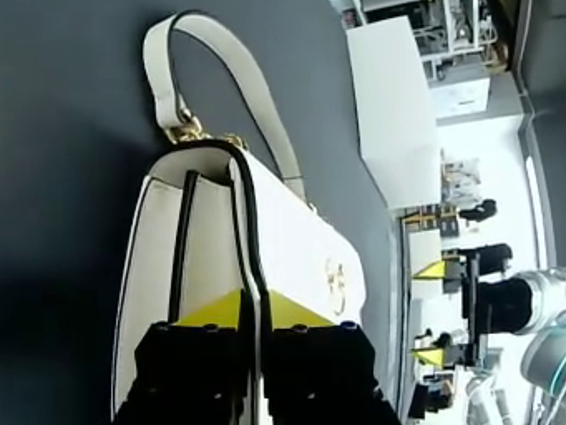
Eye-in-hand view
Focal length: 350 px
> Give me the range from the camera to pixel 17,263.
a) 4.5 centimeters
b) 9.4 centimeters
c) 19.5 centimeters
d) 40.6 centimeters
b
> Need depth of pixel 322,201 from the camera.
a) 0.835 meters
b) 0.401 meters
b
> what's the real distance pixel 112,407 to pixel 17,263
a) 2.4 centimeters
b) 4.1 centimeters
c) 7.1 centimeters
c
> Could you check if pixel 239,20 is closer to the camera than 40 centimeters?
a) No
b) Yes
b
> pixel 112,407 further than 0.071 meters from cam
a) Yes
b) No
a
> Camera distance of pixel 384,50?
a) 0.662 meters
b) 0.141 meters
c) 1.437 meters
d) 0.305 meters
a
